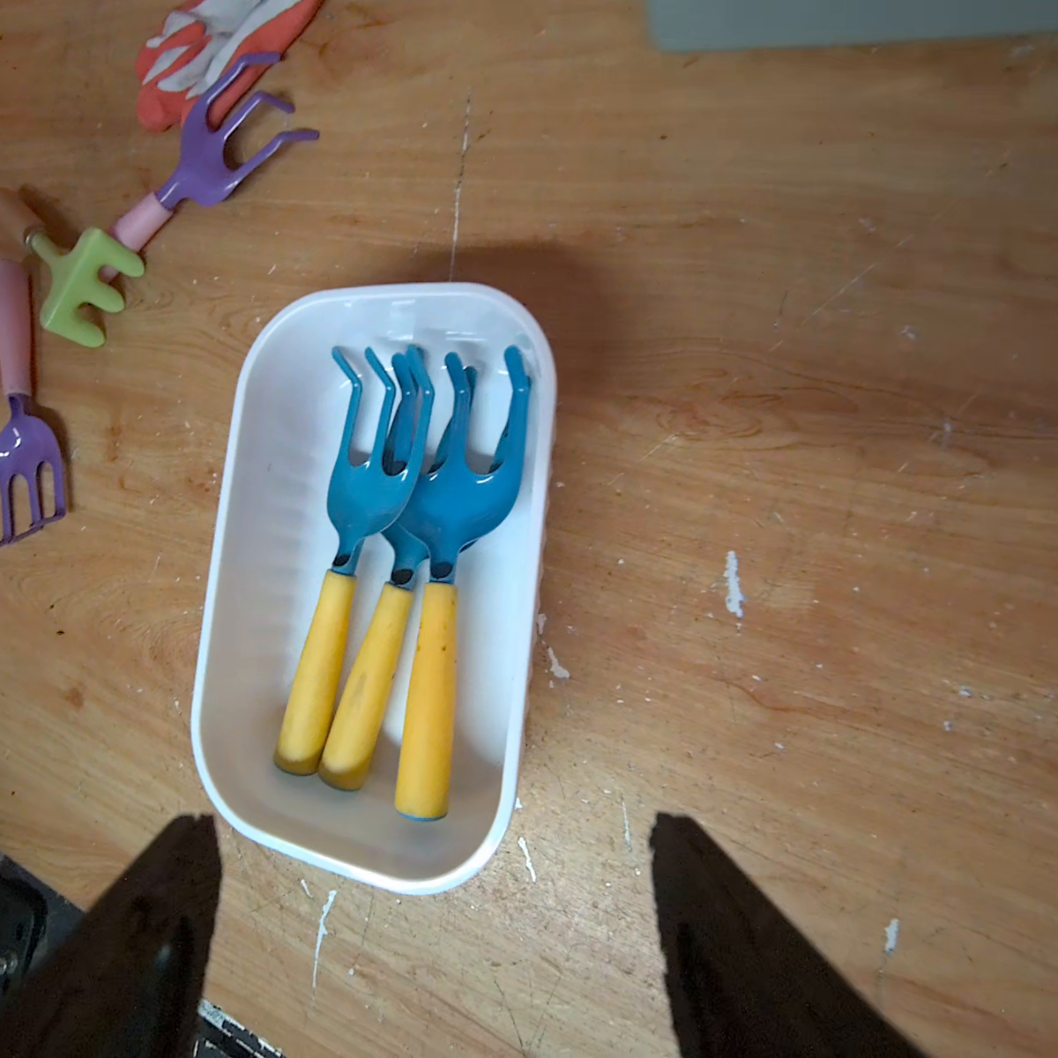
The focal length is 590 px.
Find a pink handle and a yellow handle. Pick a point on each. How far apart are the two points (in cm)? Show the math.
Pink handle: at (7, 280), depth ≈ 45.6 cm
Yellow handle: at (430, 711), depth ≈ 27.9 cm
Difference in the image plane ≈ 41.7 cm
Depth difference = 45.6 − 27.9 = 17.7 cm
Straight-line distance = √(difference in the image plane² + depth difference²) = √(41.7² + 17.7²) = 45.3 cm
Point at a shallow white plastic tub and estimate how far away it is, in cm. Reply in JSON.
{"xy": [342, 831], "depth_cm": 27.7}
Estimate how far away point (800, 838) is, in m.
0.254
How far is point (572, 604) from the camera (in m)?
0.297
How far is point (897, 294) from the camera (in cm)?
26.3
